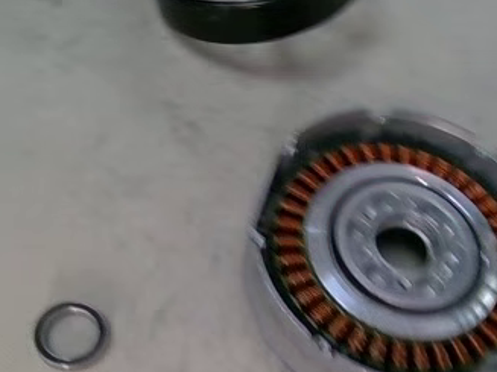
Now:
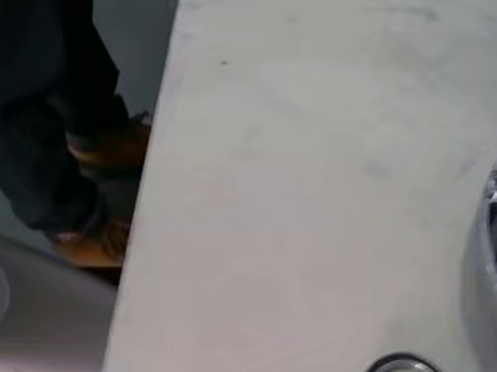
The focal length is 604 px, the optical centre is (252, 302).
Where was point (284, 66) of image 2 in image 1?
out of view
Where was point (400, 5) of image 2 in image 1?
out of view
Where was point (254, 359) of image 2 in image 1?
out of view
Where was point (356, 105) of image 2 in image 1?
out of view
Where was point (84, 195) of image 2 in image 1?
out of view
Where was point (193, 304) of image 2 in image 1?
out of view
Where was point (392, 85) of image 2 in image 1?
[29, 70]
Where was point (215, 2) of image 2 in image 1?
out of view
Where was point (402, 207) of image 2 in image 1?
[50, 180]
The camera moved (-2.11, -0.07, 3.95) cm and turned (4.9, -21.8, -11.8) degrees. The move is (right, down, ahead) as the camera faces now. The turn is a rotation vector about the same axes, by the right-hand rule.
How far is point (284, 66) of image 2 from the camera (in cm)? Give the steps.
In image 1: out of view, so can't triangulate
Depth ~ 19.3 cm
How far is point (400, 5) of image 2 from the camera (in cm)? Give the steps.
In image 1: out of view, so can't triangulate
Depth ~ 20.5 cm
